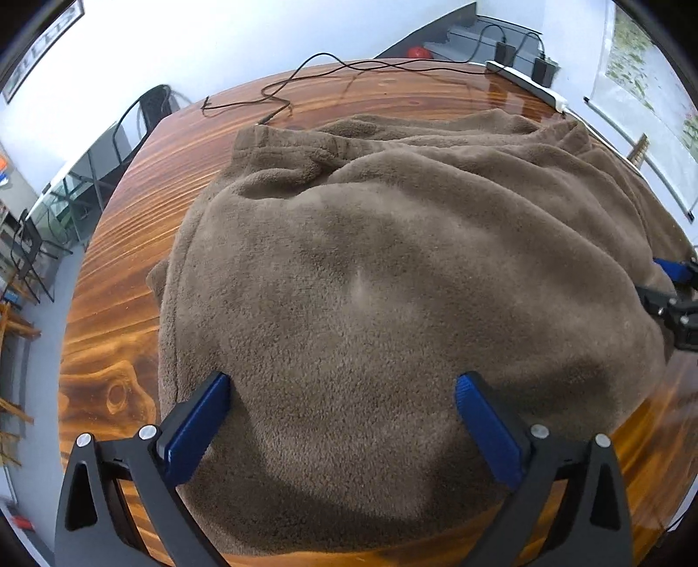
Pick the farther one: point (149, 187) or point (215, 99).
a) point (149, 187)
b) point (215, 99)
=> b) point (215, 99)
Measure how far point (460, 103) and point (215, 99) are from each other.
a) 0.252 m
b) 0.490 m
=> b) 0.490 m
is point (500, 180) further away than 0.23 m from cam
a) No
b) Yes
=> a) No
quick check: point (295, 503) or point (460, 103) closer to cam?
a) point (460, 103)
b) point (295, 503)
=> b) point (295, 503)
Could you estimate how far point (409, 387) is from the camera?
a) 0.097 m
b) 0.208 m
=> a) 0.097 m
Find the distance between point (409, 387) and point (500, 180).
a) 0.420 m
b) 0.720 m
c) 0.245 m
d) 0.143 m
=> d) 0.143 m
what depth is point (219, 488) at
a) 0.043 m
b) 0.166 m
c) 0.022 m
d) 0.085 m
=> d) 0.085 m
